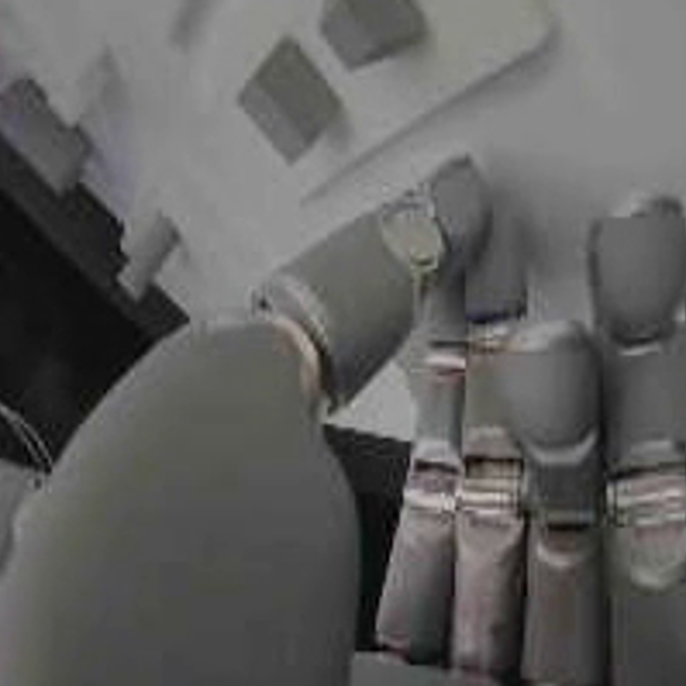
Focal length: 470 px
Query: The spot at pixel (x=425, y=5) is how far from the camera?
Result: 8.7cm.
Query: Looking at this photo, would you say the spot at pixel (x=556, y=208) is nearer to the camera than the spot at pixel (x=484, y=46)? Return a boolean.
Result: False
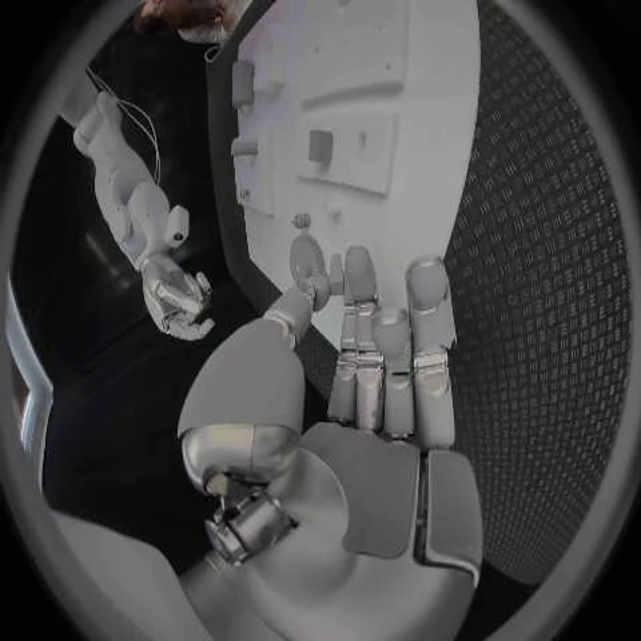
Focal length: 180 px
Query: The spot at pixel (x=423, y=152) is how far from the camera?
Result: 8.8cm.
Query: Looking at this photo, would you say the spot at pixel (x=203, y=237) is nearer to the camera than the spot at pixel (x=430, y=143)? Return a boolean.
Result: False
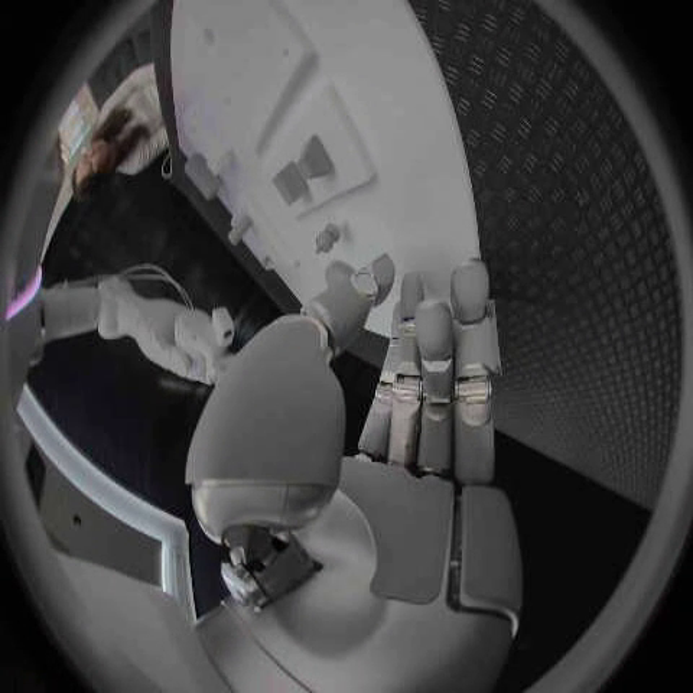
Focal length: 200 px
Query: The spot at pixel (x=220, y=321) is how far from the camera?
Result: 27.5cm.
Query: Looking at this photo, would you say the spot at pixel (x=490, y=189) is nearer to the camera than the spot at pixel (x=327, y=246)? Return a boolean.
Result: True
